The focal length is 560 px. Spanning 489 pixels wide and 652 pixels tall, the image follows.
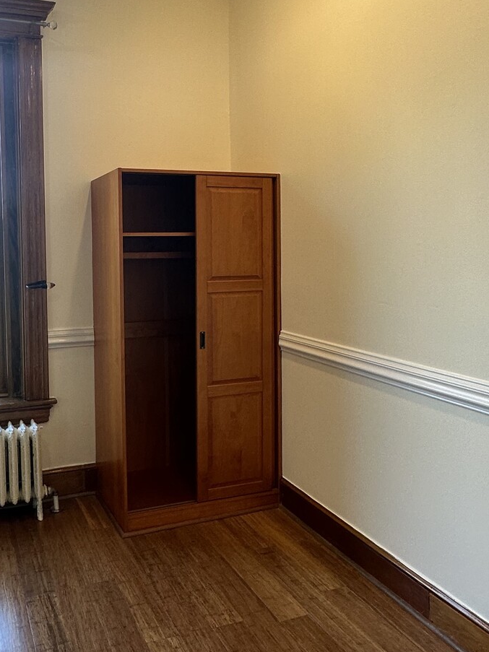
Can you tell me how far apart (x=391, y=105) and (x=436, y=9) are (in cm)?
34

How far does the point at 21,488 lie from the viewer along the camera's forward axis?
2679 mm

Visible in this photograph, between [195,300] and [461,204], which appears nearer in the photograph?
[461,204]

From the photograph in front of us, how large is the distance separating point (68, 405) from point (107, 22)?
2.08 meters

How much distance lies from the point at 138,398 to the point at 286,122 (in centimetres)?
166

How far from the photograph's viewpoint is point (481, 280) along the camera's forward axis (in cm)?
190

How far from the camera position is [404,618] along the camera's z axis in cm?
222

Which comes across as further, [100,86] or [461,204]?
[100,86]

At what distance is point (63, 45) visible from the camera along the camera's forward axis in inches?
105

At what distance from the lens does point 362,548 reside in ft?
8.11

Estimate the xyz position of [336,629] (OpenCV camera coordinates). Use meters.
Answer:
(0.28, 1.03, 2.12)

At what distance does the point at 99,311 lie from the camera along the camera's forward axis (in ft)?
9.31

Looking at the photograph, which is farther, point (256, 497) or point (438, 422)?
point (256, 497)

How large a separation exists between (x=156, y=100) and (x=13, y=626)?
8.34 ft

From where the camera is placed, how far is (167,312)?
121 inches

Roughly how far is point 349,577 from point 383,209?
147cm

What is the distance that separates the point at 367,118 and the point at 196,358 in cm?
134

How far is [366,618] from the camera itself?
220 centimetres

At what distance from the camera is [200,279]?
2.66 metres

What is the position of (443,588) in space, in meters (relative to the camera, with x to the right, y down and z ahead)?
(0.65, 0.88, 2.16)

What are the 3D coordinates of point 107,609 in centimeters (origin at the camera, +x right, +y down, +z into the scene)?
(-53, 103, 212)
